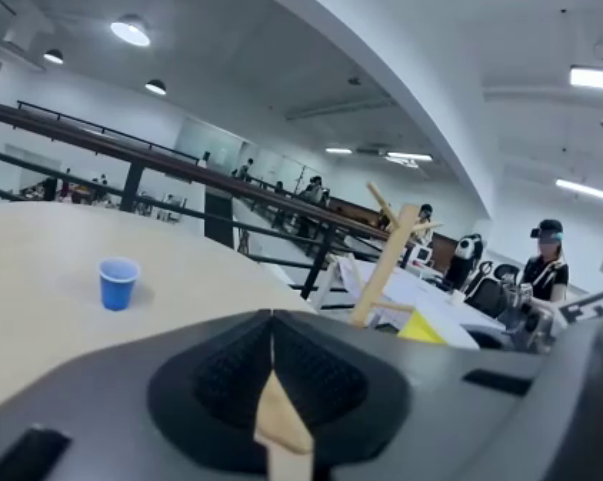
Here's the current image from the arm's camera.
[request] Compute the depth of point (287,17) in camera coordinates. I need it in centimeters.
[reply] 213.6cm
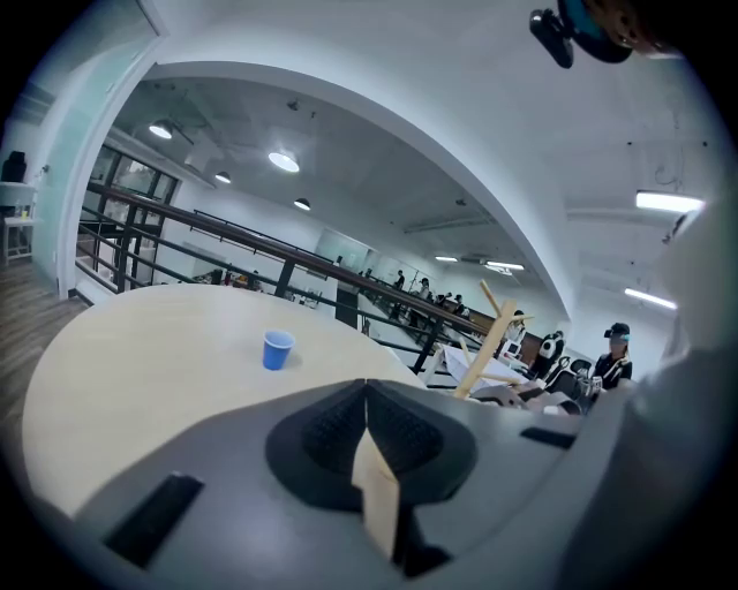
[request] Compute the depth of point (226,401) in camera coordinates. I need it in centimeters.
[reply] 22.0cm
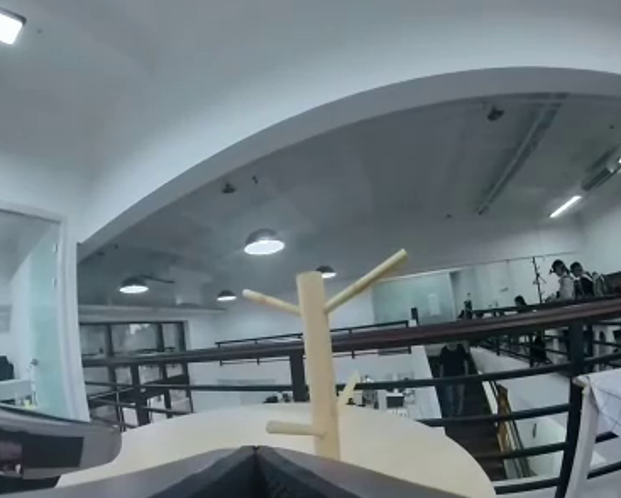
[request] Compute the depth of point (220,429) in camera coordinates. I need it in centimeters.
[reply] 61.8cm
